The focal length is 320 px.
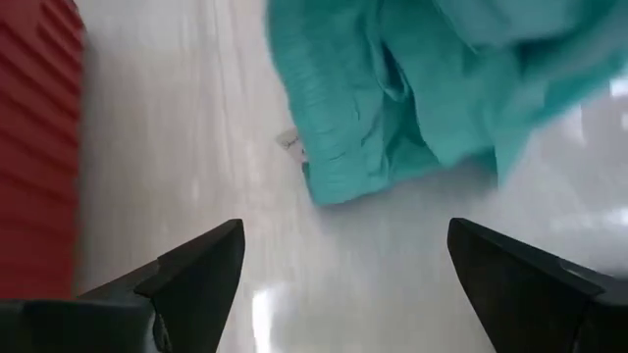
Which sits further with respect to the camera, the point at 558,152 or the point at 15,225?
the point at 558,152

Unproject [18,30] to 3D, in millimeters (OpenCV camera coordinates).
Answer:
(-248, -124, 262)

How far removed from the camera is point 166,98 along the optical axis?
36.5 centimetres

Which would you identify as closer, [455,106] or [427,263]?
[455,106]

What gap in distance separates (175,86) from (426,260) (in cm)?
33.2

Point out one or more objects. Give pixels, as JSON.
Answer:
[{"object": "teal garment", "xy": [392, 109]}]

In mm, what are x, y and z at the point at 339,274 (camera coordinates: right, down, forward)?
(20, 85, 287)

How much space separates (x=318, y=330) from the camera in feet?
0.89

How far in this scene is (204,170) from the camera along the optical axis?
1.083 feet

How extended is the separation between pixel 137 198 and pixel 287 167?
0.509ft

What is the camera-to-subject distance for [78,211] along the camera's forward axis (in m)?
0.32

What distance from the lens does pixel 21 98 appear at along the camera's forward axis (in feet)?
0.83

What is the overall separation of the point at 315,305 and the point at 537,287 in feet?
0.76

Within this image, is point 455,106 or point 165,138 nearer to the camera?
point 455,106

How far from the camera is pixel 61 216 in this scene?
10.85 inches

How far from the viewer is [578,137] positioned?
0.33m

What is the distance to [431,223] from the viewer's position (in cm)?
30.0

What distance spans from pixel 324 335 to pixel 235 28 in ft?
1.20
